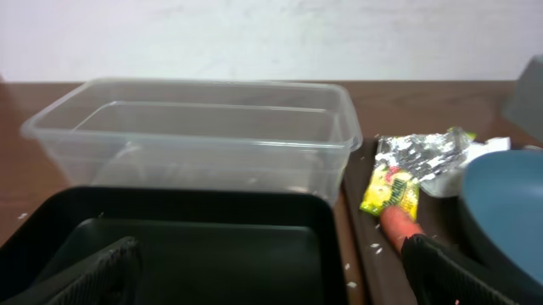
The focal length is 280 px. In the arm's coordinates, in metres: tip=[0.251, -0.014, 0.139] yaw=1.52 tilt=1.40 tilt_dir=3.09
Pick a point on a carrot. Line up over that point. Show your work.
Carrot: pixel (400, 228)
Where the gripper would land: below the picture
Offset right in the picture ~ 0.120 m
Offset up in the picture ~ 0.106 m
Picture right, in the arm's axes = (cos(yaw), sin(yaw)) = (cos(1.52), sin(1.52)) = (0.051, 0.999)
Picture up, in the arm's axes = (-sin(yaw), cos(yaw)) = (-0.999, 0.051)
Move = offset right * picture right + offset up * picture up = 0.120 * (0.051, 0.999) + 0.106 * (-0.999, 0.051) = (-0.100, 0.125) m
Target = tip + move = (0.251, -0.014) + (-0.100, 0.125) = (0.151, 0.111) m
Length of the move = sqrt((-0.100)**2 + 0.125**2) = 0.160 m
Already lined up (within 0.02 m)? 0.160 >= 0.02, so no
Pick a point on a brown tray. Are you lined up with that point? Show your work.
Brown tray: pixel (387, 284)
Where the gripper would land: below the picture
Offset right in the picture ~ 0.102 m
Offset up in the picture ~ 0.066 m
Picture right, in the arm's axes = (cos(yaw), sin(yaw)) = (cos(1.52), sin(1.52)) = (0.051, 0.999)
Picture up, in the arm's axes = (-sin(yaw), cos(yaw)) = (-0.999, 0.051)
Move = offset right * picture right + offset up * picture up = 0.102 * (0.051, 0.999) + 0.066 * (-0.999, 0.051) = (-0.061, 0.105) m
Target = tip + move = (0.251, -0.014) + (-0.061, 0.105) = (0.190, 0.091) m
Length of the move = sqrt((-0.061)**2 + 0.105**2) = 0.121 m
Lined up (within 0.02 m)? 0.121 >= 0.02, so no
